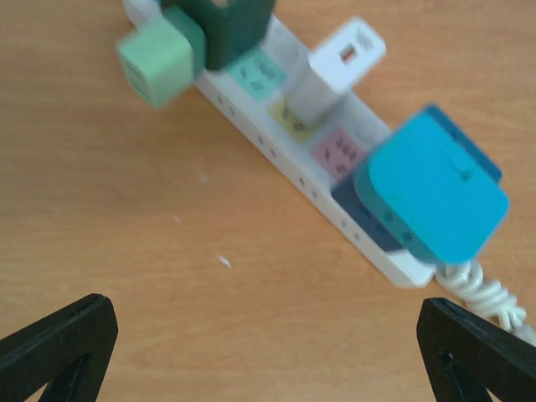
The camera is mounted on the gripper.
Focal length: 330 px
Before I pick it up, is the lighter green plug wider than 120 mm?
nope

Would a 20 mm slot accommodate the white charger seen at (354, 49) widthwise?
nope

